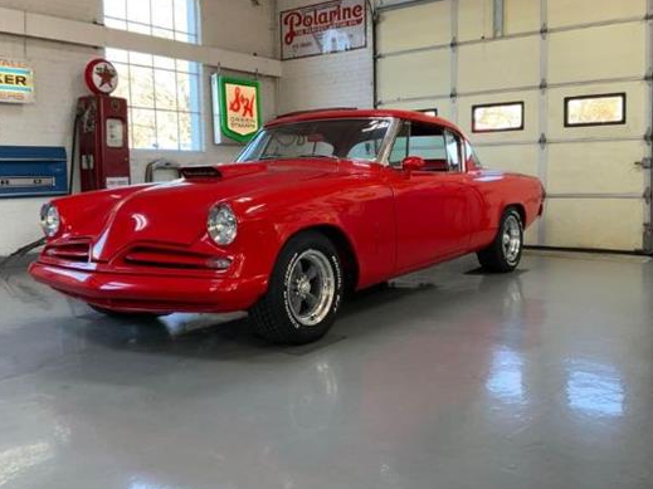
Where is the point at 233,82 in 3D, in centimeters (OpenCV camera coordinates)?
(-147, -256, 992)

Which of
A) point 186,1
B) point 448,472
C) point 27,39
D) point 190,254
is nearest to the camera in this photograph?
point 448,472

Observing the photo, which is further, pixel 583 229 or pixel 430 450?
pixel 583 229

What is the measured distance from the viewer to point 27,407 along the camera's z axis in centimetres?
275

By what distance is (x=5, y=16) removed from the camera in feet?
23.3

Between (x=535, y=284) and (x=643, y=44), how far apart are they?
389 centimetres

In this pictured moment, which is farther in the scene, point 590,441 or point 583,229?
point 583,229

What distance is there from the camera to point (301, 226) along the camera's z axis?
3.42 metres

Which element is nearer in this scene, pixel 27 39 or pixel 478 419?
pixel 478 419

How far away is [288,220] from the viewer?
11.0 feet

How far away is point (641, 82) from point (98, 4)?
6.91 meters

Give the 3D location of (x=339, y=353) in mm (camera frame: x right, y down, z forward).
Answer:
(68, 595, 3487)

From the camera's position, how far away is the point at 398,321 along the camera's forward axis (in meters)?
4.25

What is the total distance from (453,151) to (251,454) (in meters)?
3.54

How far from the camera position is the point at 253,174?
13.1 feet

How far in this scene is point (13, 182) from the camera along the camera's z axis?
735 cm

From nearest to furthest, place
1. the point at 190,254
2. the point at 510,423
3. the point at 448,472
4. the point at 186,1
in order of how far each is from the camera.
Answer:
the point at 448,472, the point at 510,423, the point at 190,254, the point at 186,1

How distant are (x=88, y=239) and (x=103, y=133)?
4.53m

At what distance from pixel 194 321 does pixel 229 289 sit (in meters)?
1.29

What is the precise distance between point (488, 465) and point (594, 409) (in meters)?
0.74

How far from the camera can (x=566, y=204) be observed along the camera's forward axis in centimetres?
830

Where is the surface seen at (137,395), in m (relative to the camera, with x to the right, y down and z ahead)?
(-0.85, 0.68, 2.87)

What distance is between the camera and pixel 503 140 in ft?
28.6
